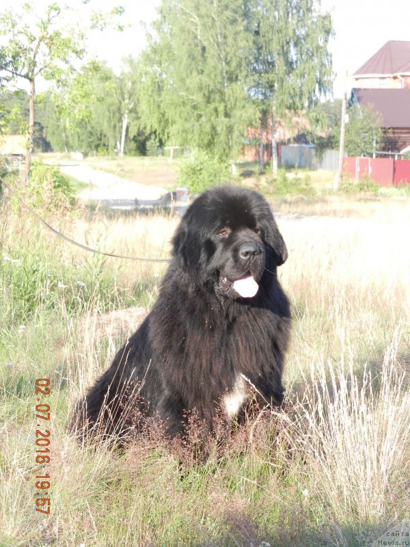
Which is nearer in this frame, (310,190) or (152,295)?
(152,295)

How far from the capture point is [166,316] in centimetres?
313

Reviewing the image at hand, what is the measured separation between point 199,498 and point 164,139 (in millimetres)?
41050

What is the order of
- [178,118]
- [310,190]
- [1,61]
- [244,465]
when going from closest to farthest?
[244,465], [1,61], [310,190], [178,118]

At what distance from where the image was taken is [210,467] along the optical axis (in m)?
2.91

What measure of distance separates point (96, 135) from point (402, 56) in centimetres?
3543

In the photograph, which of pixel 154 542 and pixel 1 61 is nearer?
pixel 154 542

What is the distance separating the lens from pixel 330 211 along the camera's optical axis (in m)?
23.3

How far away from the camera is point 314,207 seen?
2466cm

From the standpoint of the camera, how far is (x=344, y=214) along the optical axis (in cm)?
2264

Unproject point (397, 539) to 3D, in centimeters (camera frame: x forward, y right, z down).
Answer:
(232, 77, 106)

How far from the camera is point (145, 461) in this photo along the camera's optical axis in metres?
2.89

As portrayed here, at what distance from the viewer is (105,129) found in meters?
63.9

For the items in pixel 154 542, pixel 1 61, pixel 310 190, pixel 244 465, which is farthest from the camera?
pixel 310 190

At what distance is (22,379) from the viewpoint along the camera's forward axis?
3994 millimetres

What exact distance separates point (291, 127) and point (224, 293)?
4078 centimetres

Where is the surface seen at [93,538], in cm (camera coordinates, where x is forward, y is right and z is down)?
(247, -48, 113)

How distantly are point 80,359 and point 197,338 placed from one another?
4.70 feet

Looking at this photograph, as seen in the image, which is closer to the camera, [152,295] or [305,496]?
[305,496]

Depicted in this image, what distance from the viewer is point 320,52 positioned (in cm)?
3934

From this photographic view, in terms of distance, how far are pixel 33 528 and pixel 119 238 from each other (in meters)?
6.47

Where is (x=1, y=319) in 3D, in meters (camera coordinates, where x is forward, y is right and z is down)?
(5.03, -1.77, 0.40)

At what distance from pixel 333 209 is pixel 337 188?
1131 cm
